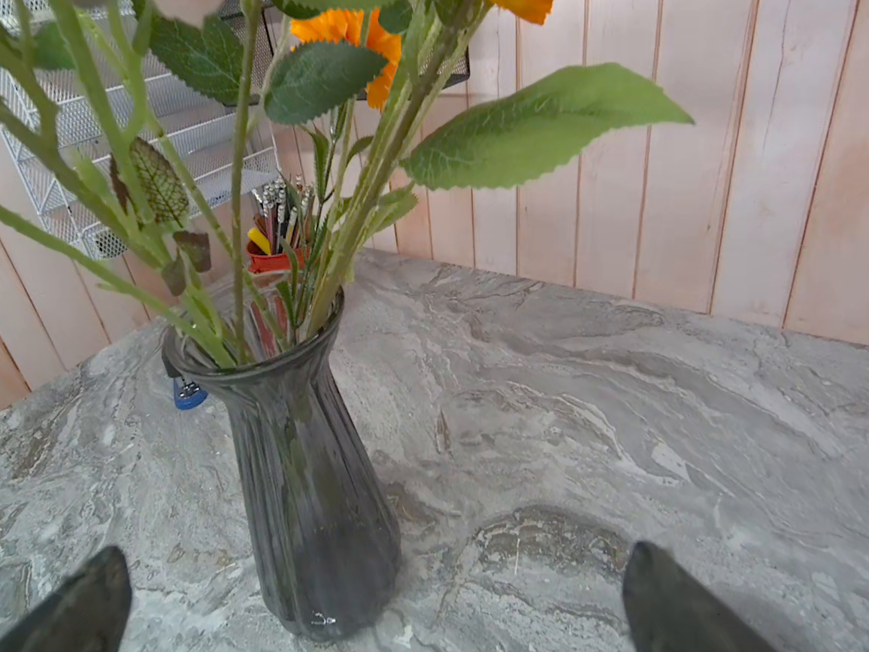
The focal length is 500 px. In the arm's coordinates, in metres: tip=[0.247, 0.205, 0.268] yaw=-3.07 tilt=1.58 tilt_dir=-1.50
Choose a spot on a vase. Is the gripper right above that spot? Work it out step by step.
Vase: at (322, 520)
Where the gripper would land: below the image
Gap right in the image: about -0.065 m
Gap up in the image: about 0.149 m
Image right, in the arm's axes = (cos(yaw), sin(yaw)) = (cos(-3.07), sin(-3.07)) = (-0.997, -0.072)
Image up, in the arm's axes = (-sin(yaw), cos(yaw)) = (0.072, -0.997)
Move = gap right * image right + gap up * image up = -0.065 * (-0.997, -0.072) + 0.149 * (0.072, -0.997) = (0.076, -0.144) m
Goal = tip + move = (0.247, 0.205) + (0.076, -0.144) = (0.323, 0.061) m
Length of the move = sqrt(0.076^2 + (-0.144)^2) = 0.163 m
Lined up (within 0.02 m)? 0.163 >= 0.02, so no
